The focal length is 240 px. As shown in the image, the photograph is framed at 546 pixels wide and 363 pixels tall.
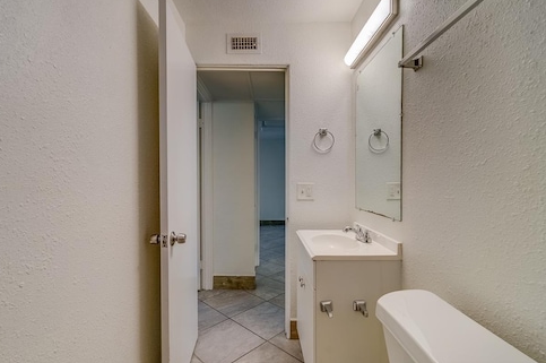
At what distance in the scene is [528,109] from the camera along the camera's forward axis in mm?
734

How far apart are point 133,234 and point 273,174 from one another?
5512 mm

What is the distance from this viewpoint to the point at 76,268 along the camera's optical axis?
0.64 m

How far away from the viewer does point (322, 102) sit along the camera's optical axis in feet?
6.14

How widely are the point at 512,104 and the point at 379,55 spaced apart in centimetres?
92

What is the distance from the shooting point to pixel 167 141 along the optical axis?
1.05 metres

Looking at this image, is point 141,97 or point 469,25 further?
point 141,97

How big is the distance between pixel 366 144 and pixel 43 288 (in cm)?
169

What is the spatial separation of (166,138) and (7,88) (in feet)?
1.92

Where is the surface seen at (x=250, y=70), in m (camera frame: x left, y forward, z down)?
(0.20, 1.90, -0.82)

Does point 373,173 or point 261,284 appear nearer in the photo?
point 373,173

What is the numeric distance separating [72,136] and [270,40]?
1.59 m

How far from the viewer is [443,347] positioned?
58 cm

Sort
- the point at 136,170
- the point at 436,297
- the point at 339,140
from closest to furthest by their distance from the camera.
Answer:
the point at 436,297 → the point at 136,170 → the point at 339,140

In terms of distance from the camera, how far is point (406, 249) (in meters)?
1.20

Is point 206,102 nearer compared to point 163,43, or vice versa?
point 163,43

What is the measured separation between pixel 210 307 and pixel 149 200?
1.43 m

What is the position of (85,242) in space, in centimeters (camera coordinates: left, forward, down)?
(60, 69, 20)

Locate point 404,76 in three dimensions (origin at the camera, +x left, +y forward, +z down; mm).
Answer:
(-595, 1298, -485)

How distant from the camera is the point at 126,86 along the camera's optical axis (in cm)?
97

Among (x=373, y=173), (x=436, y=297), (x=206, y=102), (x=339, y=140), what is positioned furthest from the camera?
(x=206, y=102)

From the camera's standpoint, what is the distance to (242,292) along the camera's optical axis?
247 centimetres

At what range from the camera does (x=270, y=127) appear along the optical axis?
192 inches
